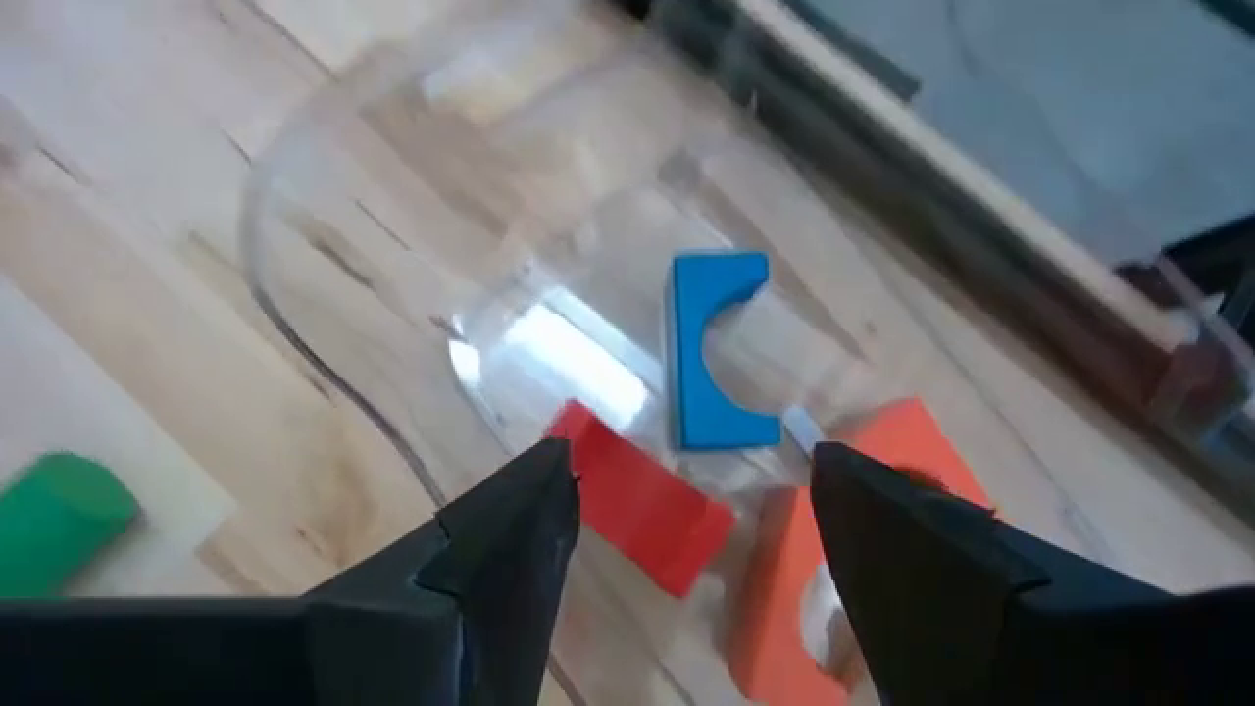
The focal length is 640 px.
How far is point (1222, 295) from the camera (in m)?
0.22
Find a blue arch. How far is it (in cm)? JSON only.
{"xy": [695, 373], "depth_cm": 19.6}
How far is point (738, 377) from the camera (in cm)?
22.8
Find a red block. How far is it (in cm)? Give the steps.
Pixel: (638, 499)
Edge pixels: (601, 537), (655, 459)
Size in pixels = √((655 - 601)² + (537 - 459)²) = 95 px
Real size ≈ 2.8 cm
Depth = focal length · real size / size in pixels = 640 · 2.8 / 95 = 18.9 cm
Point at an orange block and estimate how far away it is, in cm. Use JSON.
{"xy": [783, 589], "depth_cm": 18.2}
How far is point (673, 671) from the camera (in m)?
0.21
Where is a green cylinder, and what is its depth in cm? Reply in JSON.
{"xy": [63, 499], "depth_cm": 18.4}
